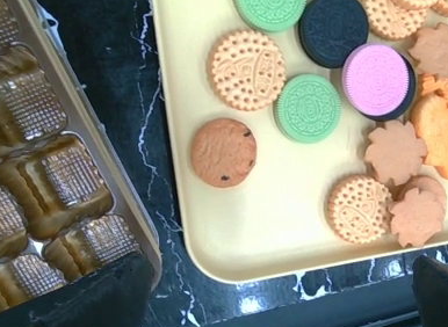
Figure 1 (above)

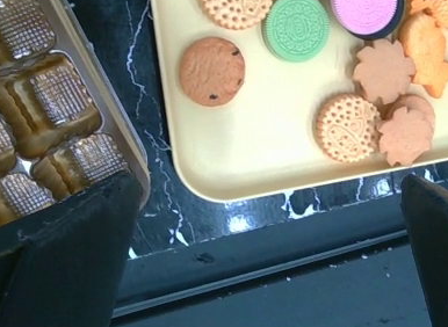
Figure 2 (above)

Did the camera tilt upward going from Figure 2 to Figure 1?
yes
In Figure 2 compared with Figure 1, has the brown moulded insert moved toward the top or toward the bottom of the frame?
toward the top
